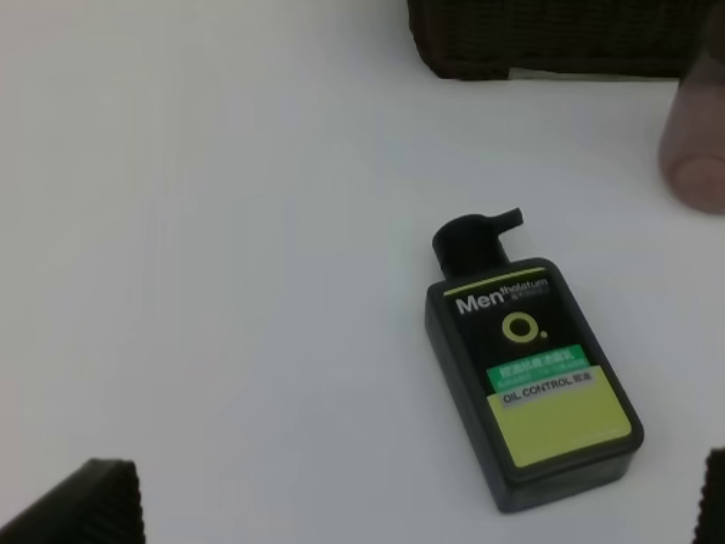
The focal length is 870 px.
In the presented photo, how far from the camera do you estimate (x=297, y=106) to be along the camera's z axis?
53.6 cm

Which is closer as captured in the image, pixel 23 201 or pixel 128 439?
pixel 128 439

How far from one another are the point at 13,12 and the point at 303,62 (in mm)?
201

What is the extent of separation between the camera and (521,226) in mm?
477

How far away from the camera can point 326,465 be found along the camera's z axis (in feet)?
1.29

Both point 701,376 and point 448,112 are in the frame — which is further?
point 448,112

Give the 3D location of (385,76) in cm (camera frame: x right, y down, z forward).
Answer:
(1.5, -12.4, 55.1)

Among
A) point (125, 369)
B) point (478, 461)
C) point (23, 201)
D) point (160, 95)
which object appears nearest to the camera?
point (478, 461)

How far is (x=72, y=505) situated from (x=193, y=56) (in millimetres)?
495

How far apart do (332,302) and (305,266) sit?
28 millimetres

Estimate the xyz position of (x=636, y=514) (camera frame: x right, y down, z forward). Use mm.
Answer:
(119, 105, 378)

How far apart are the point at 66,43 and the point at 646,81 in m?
0.37

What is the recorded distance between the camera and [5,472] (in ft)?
1.30

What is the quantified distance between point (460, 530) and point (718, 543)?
0.892 feet

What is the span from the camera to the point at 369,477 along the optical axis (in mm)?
390

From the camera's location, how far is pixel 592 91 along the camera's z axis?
0.54m

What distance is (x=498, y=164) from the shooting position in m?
0.50

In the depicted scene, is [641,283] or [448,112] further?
[448,112]

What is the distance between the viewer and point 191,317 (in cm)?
44.4

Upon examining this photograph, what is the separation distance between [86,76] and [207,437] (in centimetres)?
26.8

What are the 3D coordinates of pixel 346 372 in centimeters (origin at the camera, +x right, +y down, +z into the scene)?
(-0.8, 4.9, 42.3)

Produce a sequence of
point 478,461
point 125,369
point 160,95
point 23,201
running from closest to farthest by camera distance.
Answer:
point 478,461 → point 125,369 → point 23,201 → point 160,95

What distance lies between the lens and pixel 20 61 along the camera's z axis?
1.850 feet
